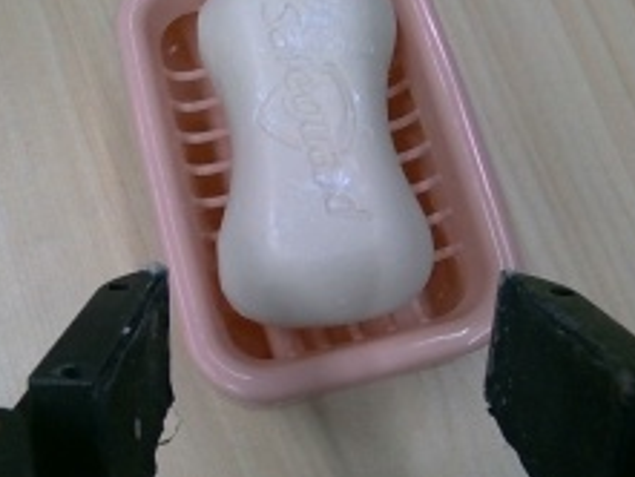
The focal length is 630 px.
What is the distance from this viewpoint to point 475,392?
0.18 m

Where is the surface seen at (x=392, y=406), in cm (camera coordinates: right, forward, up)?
(2.1, 17.7, -4.8)

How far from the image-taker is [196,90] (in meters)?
0.16

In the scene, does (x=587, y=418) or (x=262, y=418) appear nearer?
(x=587, y=418)

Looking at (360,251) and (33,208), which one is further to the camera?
(33,208)

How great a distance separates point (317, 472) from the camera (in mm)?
172

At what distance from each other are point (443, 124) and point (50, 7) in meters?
0.13

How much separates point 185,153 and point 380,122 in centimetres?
5.0

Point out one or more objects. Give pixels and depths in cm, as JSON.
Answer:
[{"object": "pink soap dish", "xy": [308, 377], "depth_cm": 14.5}]

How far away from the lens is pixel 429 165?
17.5cm

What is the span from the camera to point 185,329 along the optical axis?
0.483 feet

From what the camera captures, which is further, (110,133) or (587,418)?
(110,133)

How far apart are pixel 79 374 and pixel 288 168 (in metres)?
0.08

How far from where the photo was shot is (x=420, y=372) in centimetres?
18.0

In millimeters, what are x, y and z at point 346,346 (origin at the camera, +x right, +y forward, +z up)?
(7, 149, -26)

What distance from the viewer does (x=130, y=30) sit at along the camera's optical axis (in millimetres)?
163

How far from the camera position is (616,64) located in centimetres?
20.9

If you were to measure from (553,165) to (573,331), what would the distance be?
0.427ft
